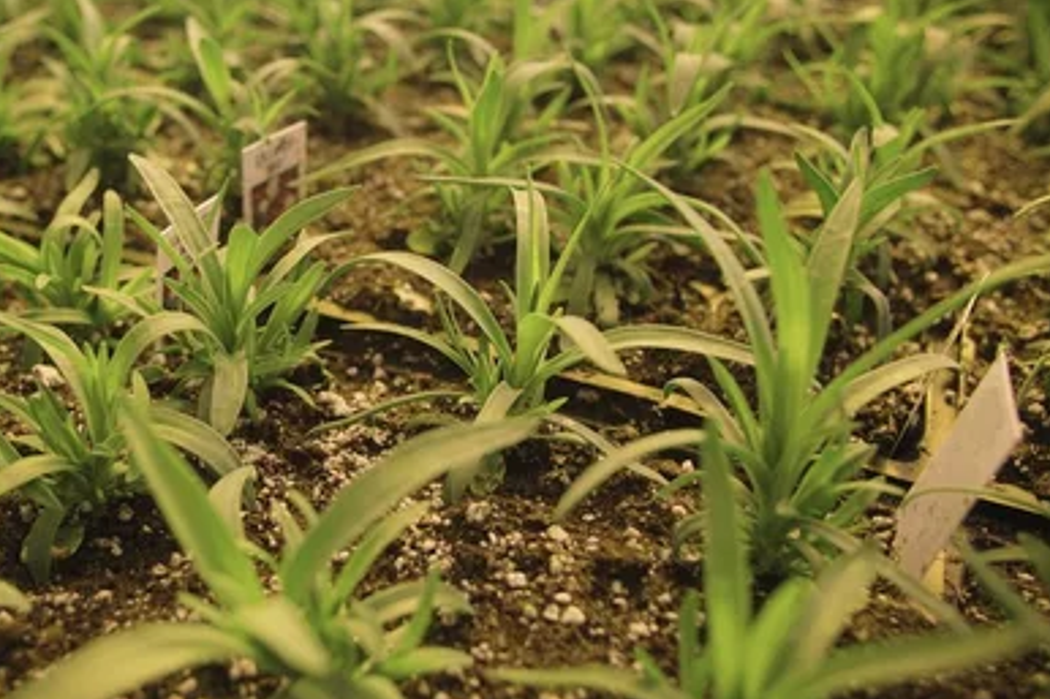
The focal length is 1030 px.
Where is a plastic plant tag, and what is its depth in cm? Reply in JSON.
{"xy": [958, 471], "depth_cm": 22.0}
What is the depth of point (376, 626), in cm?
20.2
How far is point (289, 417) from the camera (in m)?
0.293
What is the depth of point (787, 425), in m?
0.224
